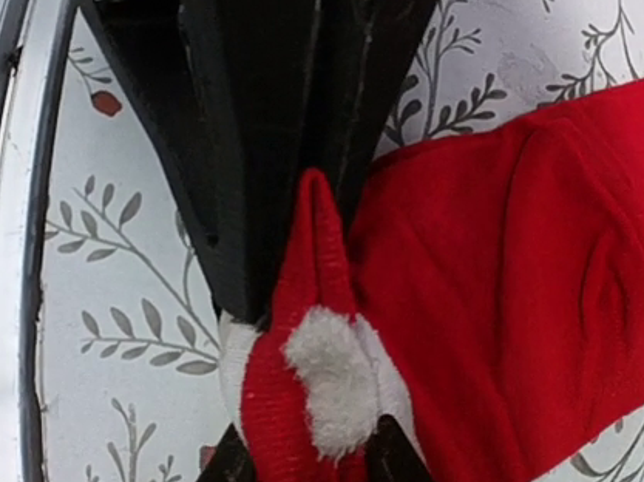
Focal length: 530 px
After the wrist spins the camera half a turn around its viewing axis, where would the tuft be relative to the socks located at (582, 264): left or right?
Right.
Scanning the image from left to right, is the socks located at (582, 264) passed before the tuft?
No.
If the rule is 'grab the tuft unless it is closer to the camera than the socks located at (582, 264)', should the tuft be grabbed?
No.
Which fits the blank to make this false, farther from or closer to: 'the socks located at (582, 264) is ___ the camera than the tuft'?
Closer to.
